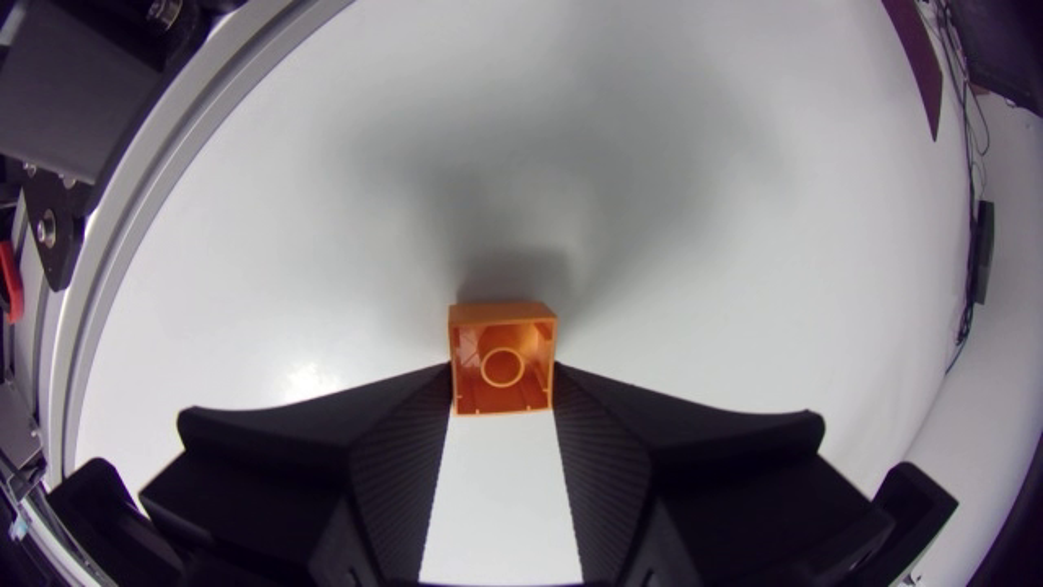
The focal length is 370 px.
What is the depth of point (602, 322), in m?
0.134
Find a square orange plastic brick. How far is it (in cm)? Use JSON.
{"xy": [501, 333], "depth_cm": 11.3}
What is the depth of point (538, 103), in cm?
11.5
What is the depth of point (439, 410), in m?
0.095
